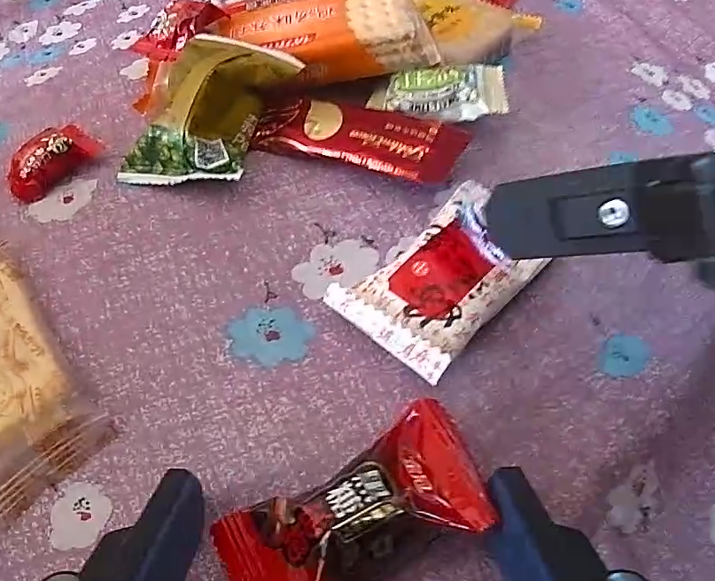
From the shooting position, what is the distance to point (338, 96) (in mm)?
216

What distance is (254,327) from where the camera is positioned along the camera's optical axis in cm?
15.3

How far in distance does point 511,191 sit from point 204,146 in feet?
0.356

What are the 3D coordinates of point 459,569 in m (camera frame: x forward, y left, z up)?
(0.111, -0.024, -0.063)

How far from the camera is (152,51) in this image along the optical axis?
204 mm

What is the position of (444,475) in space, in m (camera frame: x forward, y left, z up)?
(0.102, -0.017, -0.036)

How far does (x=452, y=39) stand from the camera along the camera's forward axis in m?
0.228

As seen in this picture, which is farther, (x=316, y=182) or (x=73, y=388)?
(x=316, y=182)

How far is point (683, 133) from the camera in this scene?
23.0cm

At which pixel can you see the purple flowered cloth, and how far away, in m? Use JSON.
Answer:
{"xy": [547, 47], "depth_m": 0.268}

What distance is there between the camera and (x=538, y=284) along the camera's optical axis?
0.166 m

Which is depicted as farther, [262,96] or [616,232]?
[262,96]

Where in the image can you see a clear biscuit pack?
(2, 357)

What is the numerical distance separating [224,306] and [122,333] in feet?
0.104

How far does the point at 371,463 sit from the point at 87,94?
0.223m

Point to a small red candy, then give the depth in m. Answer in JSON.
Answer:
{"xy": [50, 158], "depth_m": 0.180}

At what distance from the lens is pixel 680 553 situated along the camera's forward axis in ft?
0.369

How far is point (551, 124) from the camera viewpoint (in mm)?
221

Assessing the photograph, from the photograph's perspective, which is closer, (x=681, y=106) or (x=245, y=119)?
(x=245, y=119)

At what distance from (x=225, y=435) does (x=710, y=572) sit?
0.444ft
